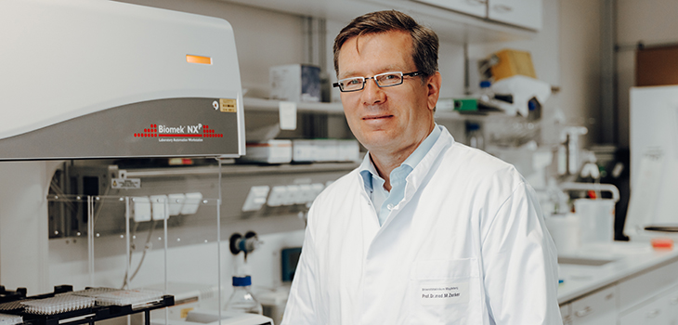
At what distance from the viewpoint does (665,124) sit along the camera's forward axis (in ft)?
12.9

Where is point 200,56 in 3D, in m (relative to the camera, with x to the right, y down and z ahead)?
(-0.31, -0.23, 1.38)

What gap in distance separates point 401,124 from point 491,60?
217cm

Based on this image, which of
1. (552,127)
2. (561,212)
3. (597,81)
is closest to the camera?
(561,212)

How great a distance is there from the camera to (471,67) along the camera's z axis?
3283mm

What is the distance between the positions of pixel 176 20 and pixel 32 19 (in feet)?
0.99

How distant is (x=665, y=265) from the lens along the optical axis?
10.4 ft

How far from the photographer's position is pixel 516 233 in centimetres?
114

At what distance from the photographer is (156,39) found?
1.30 m

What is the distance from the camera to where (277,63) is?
2375 mm

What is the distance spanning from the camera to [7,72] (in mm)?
1077

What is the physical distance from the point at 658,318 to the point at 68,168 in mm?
2816

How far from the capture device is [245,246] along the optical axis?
7.11ft

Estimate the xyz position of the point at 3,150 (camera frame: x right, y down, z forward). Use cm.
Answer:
(-58, -2, 108)

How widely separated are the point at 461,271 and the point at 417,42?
46 centimetres

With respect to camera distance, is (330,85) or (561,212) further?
(561,212)

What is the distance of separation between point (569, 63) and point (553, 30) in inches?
14.3

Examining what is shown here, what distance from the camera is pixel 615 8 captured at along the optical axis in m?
4.62

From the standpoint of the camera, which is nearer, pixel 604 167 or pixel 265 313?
pixel 265 313

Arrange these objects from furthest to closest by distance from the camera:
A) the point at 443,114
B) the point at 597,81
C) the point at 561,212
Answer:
1. the point at 597,81
2. the point at 561,212
3. the point at 443,114

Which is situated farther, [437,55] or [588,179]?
[588,179]

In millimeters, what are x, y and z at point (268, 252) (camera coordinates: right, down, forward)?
(-263, 336, 2350)

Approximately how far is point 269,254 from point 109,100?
4.08ft
